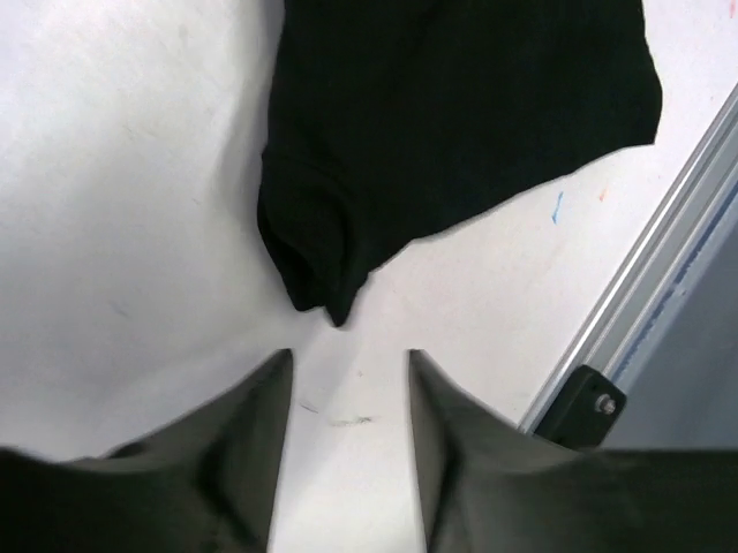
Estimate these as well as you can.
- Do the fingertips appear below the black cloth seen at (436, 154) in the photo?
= yes
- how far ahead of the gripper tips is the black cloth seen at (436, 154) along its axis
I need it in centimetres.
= 6.5
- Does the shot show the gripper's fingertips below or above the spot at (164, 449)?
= above
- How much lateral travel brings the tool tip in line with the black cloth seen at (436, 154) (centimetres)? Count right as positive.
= 3.1
